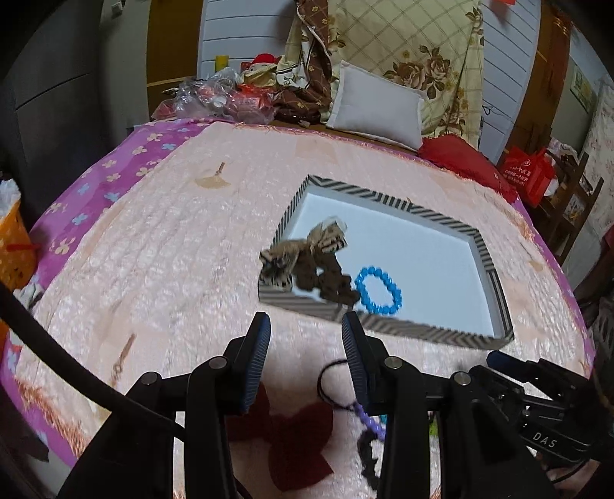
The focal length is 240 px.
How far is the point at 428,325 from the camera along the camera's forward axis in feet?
0.679

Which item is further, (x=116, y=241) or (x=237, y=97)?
(x=237, y=97)

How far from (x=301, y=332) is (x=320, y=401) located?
7.3cm

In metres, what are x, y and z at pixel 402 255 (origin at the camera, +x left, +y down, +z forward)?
(-0.138, -0.004, 0.323)

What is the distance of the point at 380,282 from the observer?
0.284m

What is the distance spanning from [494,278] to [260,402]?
362mm

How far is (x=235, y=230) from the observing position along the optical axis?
31.4cm

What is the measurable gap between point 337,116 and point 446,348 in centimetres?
88.1

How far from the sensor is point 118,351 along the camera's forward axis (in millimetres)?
171

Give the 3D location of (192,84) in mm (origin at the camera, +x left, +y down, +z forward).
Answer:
(414, -626, 607)

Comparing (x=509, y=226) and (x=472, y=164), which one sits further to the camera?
(x=472, y=164)

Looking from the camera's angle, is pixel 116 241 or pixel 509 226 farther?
pixel 509 226

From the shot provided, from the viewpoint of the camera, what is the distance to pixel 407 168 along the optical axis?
56.4 cm

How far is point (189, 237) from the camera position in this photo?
0.293m

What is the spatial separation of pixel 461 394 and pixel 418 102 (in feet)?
3.894

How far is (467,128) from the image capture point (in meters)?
0.807

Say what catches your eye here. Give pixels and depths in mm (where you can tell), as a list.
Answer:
- blue bead bracelet (378, 285)
- leopard-print bow (329, 238): 285 mm
- bed (161, 245): 275 mm
- dark red bow (295, 441): 147 mm
- thin black hair tie (334, 377)
- striped tray (388, 327): 226 mm

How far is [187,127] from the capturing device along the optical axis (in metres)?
0.583
